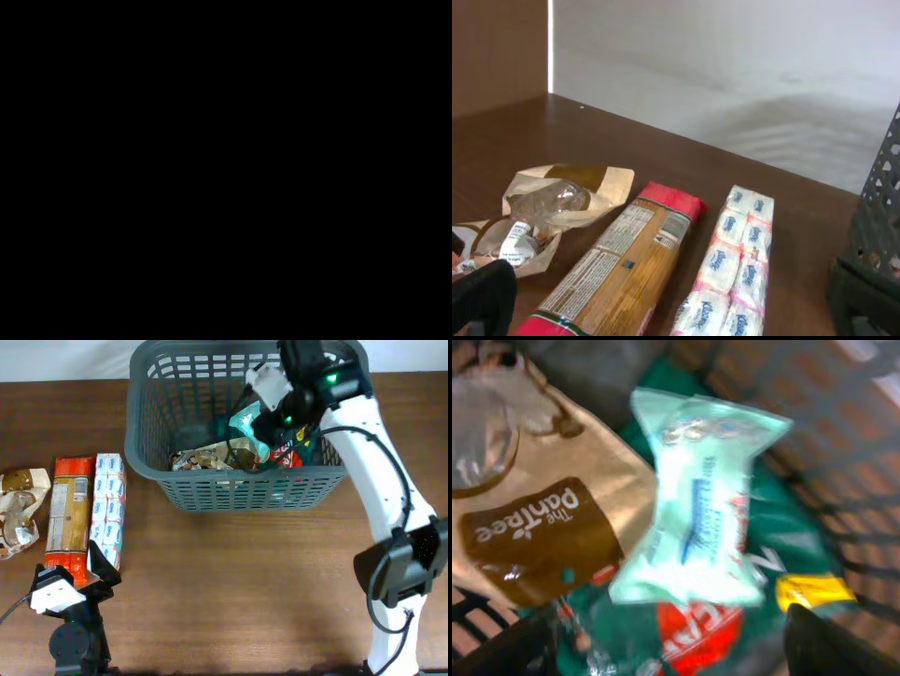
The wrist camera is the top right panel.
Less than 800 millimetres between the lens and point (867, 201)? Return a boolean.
True
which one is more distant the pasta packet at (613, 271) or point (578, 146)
Point (578, 146) is farther.
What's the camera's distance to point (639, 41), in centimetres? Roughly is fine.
It's about 62 centimetres away.
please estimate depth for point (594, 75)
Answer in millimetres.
Depth: 691 millimetres.
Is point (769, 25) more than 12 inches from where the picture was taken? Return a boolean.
True
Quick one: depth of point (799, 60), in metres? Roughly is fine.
The camera is 0.53 metres from point (799, 60).
